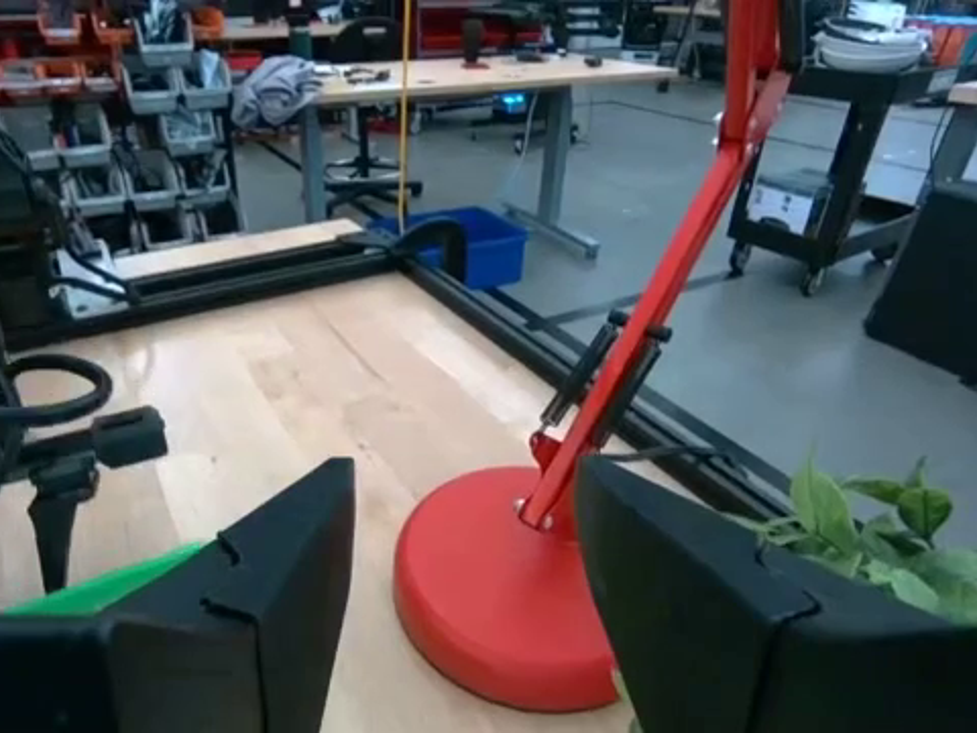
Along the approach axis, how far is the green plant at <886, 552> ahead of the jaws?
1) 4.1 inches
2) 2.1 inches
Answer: 2) 2.1 inches
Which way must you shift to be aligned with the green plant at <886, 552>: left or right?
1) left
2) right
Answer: 2) right
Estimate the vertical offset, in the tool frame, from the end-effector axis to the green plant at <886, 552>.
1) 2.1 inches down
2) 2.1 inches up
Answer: 1) 2.1 inches down
